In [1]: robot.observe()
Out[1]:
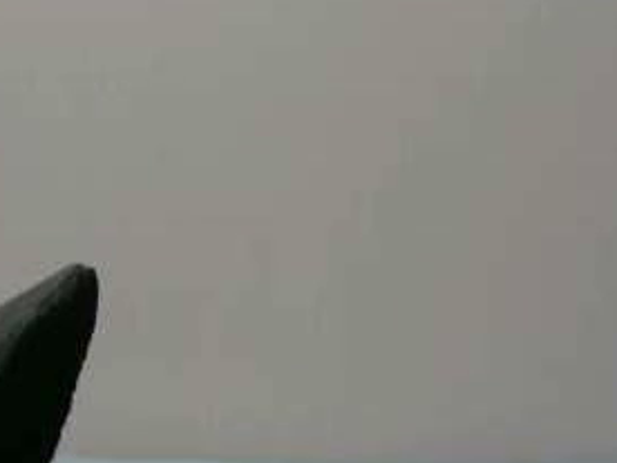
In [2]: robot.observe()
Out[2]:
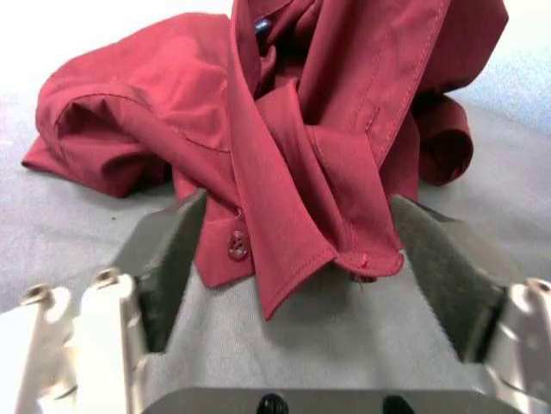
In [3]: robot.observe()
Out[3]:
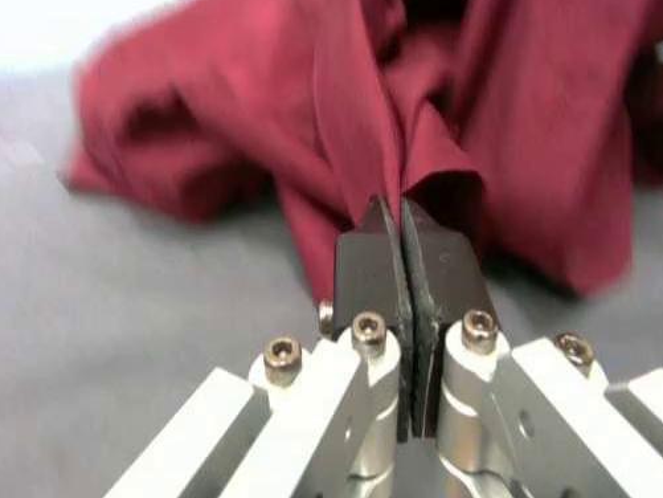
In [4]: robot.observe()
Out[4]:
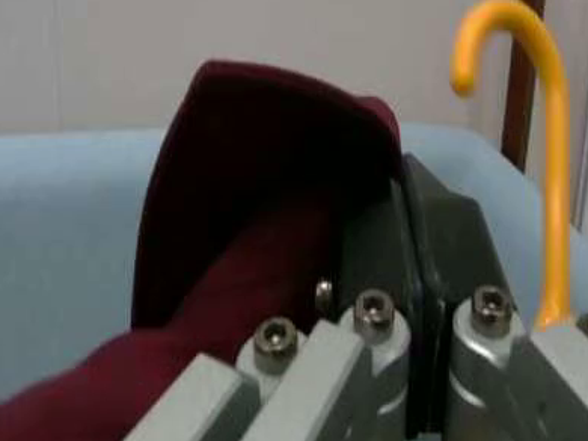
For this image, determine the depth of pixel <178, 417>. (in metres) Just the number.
0.075
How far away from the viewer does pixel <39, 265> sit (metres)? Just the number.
0.525
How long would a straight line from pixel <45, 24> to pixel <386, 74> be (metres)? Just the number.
0.519
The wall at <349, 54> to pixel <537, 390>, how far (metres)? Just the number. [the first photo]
0.342
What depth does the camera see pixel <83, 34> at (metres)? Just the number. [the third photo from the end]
0.440
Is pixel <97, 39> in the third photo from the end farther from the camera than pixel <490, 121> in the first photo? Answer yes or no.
no
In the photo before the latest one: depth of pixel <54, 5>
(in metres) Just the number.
0.459
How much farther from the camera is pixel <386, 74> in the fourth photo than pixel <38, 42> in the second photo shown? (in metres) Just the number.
0.434
